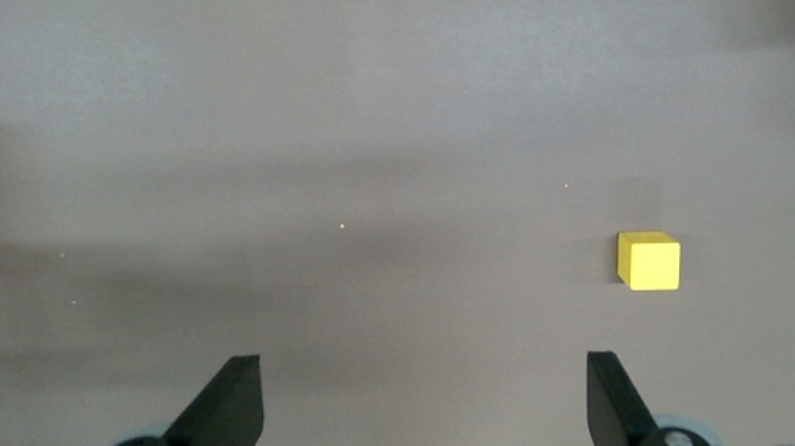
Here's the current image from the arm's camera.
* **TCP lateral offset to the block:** 206 mm right
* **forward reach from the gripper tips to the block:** 387 mm
